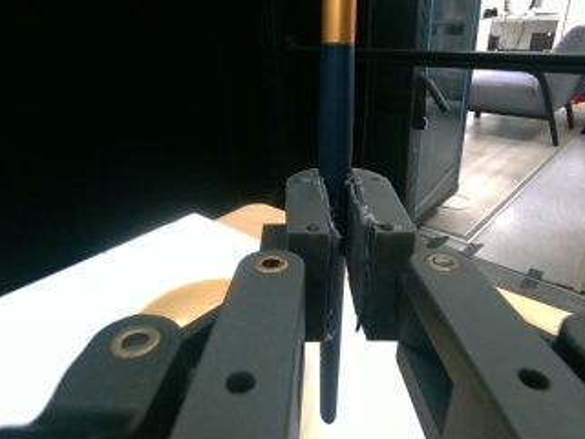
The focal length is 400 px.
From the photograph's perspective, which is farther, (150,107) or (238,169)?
(238,169)

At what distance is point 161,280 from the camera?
405 millimetres

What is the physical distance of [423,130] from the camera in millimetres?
1467

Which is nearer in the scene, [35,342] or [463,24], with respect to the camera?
[35,342]

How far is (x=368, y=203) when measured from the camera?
0.088m

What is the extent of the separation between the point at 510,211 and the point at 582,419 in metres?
2.173

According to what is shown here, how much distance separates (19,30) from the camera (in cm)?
75.7

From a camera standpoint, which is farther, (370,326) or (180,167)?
(180,167)

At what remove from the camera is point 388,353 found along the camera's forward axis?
0.290 m

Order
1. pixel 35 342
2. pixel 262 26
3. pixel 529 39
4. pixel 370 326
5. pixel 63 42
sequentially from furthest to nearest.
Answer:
pixel 529 39
pixel 262 26
pixel 63 42
pixel 35 342
pixel 370 326

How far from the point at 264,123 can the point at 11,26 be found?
2.269ft

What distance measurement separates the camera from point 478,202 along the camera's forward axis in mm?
2057

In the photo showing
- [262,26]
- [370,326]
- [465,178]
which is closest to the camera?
[370,326]

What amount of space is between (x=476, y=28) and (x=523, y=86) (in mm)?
1348

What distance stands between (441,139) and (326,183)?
1730mm

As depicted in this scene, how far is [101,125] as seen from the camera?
91.3 cm

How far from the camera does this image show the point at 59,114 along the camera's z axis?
33.06 inches

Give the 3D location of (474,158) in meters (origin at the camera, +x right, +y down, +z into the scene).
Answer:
(1.243, -0.418, 2.647)

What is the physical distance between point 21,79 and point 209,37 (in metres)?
0.481

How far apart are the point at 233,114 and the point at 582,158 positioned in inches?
96.94

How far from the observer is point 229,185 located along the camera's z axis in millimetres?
1277

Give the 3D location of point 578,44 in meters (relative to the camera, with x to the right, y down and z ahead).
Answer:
(2.067, -1.261, 2.749)

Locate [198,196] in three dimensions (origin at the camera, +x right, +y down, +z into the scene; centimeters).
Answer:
(-27.6, -6.7, 118.6)
